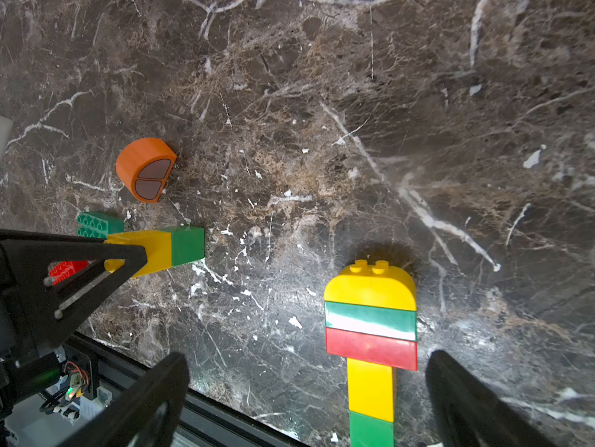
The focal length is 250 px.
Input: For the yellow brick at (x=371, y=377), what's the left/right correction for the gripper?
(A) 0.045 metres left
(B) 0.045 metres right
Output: (B) 0.045 metres right
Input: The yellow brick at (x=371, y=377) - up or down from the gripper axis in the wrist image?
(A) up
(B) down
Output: (B) down
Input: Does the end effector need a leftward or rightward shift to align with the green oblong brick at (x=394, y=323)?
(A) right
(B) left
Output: (A) right
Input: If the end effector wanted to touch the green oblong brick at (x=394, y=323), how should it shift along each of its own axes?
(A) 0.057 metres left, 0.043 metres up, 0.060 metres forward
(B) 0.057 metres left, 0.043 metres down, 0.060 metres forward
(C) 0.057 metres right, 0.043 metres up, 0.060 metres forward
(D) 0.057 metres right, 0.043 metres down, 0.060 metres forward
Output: (D) 0.057 metres right, 0.043 metres down, 0.060 metres forward
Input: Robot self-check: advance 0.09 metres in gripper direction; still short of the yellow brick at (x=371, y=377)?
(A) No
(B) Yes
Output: (A) No
